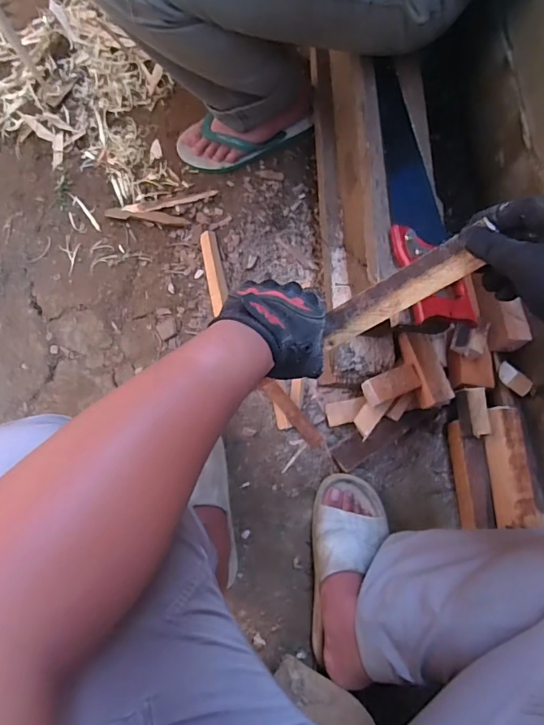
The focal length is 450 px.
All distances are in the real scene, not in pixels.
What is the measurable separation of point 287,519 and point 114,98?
840mm

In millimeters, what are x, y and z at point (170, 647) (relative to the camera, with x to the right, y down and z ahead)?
(-70, 195, 311)

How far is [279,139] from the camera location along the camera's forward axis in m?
0.867

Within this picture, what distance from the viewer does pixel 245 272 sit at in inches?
33.10

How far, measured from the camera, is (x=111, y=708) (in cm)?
27.3

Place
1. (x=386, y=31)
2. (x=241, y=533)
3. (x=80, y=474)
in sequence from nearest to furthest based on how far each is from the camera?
1. (x=80, y=474)
2. (x=386, y=31)
3. (x=241, y=533)

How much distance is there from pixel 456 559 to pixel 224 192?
0.714 m

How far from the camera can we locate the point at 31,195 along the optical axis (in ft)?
2.858

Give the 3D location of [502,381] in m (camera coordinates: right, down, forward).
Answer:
(0.362, 0.030, 0.713)

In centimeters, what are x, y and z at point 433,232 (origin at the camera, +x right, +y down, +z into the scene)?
(22.0, -17.7, 61.8)

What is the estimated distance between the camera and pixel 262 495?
2.511ft

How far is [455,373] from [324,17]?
52.8 centimetres

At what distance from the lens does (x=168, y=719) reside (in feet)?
0.973

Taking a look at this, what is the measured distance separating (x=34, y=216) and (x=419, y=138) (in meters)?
0.703

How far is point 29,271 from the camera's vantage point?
33.69 inches

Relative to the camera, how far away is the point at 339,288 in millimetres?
734

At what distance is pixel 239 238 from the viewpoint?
2.787ft

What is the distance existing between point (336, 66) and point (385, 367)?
1.852 feet

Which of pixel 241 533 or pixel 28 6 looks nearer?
pixel 241 533

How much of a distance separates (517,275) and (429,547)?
1.229 ft

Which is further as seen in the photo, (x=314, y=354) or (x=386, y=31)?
(x=386, y=31)

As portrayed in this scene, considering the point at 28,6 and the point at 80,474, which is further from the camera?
the point at 28,6

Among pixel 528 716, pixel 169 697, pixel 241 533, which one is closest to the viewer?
pixel 169 697
